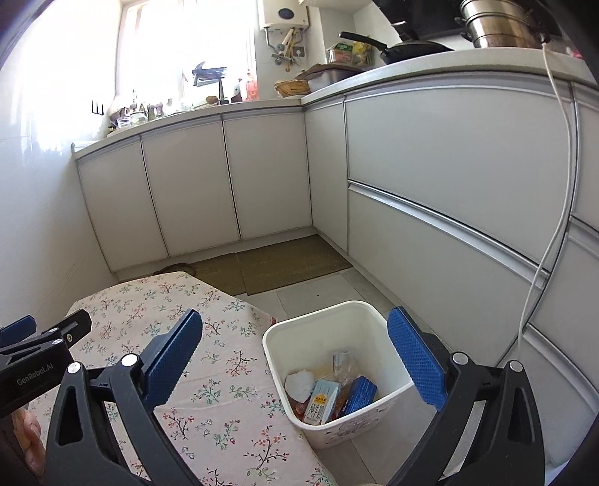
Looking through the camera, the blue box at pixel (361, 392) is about 16 in away.
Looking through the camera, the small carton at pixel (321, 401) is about 16 in away.
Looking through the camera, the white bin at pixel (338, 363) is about 18 in away.
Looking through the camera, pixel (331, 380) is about 19 in away.
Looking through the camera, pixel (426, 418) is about 15 in away.
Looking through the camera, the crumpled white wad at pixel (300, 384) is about 17 in away.
